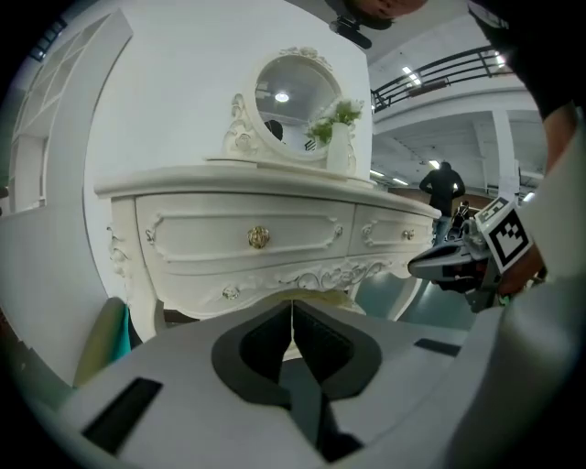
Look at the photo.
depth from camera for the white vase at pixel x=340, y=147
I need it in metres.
About 0.508 m.
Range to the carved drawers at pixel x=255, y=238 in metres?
Approximately 0.192 m.
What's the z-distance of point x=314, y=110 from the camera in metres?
Approximately 0.521 m.
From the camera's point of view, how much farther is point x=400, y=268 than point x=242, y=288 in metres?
Around 0.136 m deeper.
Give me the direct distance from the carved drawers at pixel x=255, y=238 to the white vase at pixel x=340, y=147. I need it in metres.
My estimate is 0.556 m.
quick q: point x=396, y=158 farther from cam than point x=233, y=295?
yes
